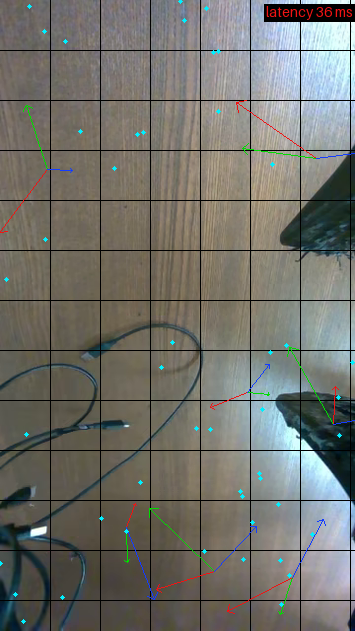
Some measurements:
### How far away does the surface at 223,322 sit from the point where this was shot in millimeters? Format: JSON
{"value_mm": 399}

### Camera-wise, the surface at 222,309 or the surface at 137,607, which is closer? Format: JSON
{"value": "surface at 222,309"}

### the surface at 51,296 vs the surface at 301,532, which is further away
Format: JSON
{"value": "surface at 301,532"}

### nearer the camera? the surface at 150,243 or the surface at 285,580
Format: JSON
{"value": "surface at 150,243"}

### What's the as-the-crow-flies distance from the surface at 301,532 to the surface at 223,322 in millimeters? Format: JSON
{"value_mm": 458}

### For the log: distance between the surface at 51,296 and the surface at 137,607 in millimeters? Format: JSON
{"value_mm": 722}

